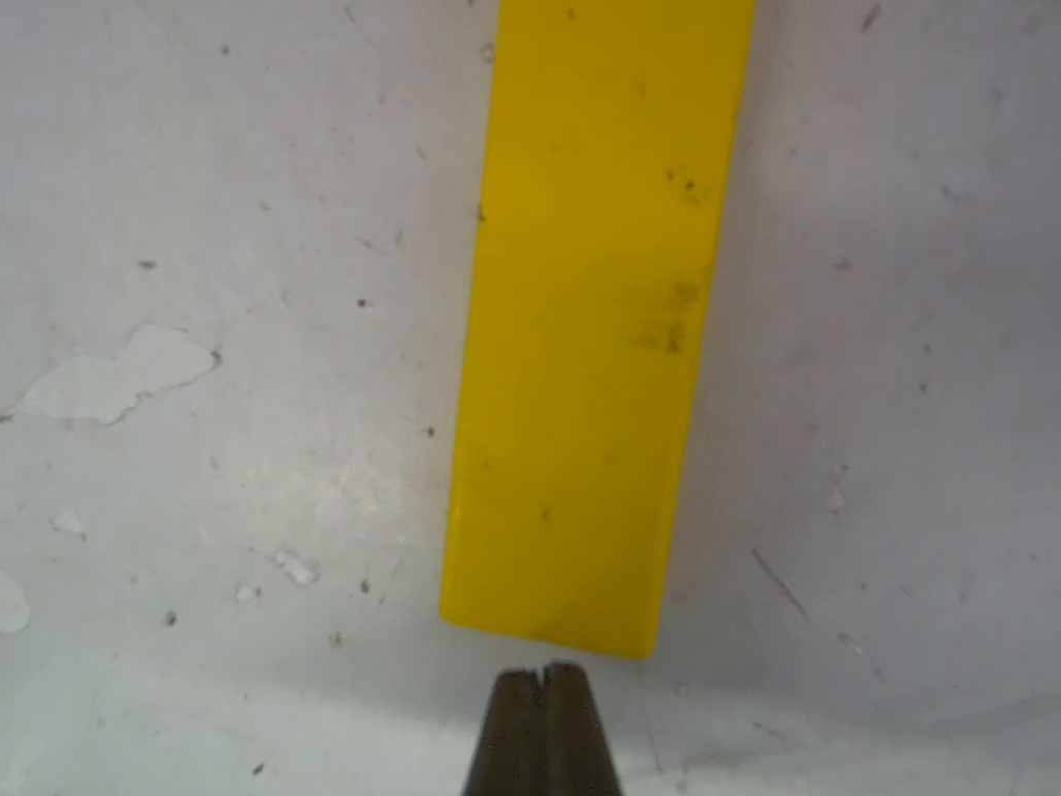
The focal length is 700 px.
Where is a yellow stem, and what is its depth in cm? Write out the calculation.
Position in the image: (603, 239)
Edge pixels: (485, 151), (726, 181)
Size in the image = √((726 − 485)² + (181 − 151)²) = 243 px
Real size ≈ 3.0 cm
Depth = focal length × real size ÷ size in the image = 700 × 3.0 ÷ 243 = 8.6 cm
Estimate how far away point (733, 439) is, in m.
0.10
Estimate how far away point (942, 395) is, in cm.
10.0
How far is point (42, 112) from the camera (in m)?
0.11
